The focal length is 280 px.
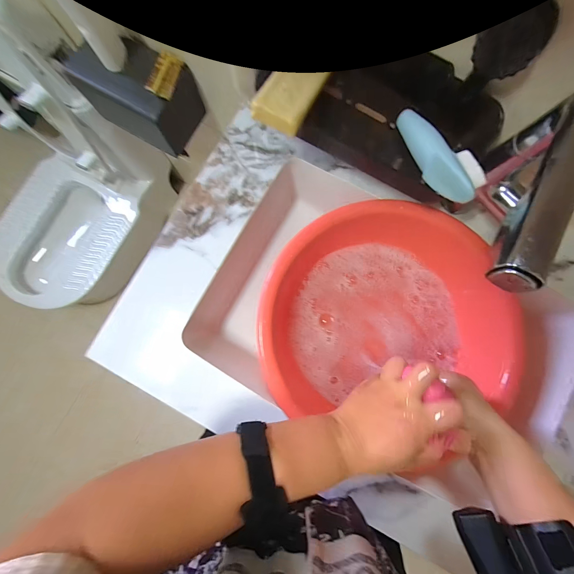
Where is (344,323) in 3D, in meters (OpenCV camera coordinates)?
(0.096, 0.062, 0.471)

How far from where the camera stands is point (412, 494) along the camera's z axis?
370mm

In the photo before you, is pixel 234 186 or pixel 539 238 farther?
pixel 234 186

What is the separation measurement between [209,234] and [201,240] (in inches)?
0.53

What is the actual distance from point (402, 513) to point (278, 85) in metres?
0.544

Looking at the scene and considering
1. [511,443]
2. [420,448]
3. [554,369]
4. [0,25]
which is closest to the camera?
[420,448]

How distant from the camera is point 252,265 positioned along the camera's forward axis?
1.671 feet

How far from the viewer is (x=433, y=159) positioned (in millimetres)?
309

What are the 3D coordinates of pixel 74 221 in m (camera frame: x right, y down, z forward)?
(-0.841, -0.258, 1.108)

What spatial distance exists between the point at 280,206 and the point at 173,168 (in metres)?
0.778

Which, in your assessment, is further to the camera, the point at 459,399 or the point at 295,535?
the point at 459,399

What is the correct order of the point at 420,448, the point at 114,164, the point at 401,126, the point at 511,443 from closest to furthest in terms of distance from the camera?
the point at 420,448, the point at 511,443, the point at 401,126, the point at 114,164

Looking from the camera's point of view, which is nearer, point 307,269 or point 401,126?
point 401,126

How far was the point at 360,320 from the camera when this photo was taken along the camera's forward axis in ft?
1.549

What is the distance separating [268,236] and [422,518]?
469 millimetres

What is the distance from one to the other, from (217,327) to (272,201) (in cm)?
24.0

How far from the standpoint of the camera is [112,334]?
1.268 feet

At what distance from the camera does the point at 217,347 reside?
1.589ft

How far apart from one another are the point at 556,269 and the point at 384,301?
239 millimetres

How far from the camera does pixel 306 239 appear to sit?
391 mm

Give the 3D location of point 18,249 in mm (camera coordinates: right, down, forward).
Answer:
(-963, -133, 1006)

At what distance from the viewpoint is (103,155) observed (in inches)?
32.32

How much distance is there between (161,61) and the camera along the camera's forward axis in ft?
1.604
